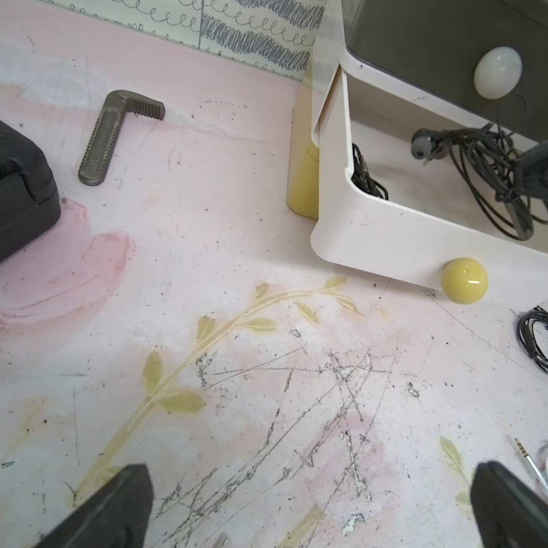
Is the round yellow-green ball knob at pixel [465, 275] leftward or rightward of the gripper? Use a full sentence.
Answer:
Compared with the jaws, the round yellow-green ball knob at pixel [465, 275] is off to the right.
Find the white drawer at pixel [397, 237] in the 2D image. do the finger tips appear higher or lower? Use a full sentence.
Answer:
The finger tips are lower in the 2D image.
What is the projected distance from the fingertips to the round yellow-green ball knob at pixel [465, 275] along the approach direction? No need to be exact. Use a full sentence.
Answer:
The approach depth from the fingertips to the round yellow-green ball knob at pixel [465, 275] is about 0.14 m.
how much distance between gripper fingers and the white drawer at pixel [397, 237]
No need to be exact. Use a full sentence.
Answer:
Distance from the claw tips to the white drawer at pixel [397, 237] is estimated at 0.15 m.
